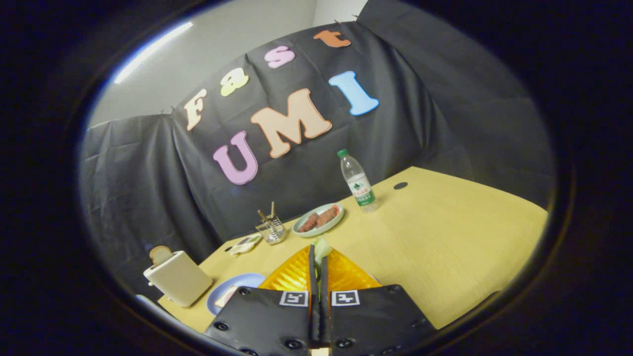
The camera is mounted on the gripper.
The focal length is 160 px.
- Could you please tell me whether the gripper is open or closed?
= Closed, or nearly so
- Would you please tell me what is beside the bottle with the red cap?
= The bottle's cap is green, not red.
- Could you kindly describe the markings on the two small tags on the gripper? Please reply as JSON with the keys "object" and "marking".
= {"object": "small tags on the gripper", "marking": "black and white square patterns"}
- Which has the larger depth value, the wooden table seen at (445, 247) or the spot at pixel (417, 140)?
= spot at pixel (417, 140)
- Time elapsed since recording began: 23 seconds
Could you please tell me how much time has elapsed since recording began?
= 23 seconds
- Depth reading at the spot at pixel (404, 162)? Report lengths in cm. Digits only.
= 78.1
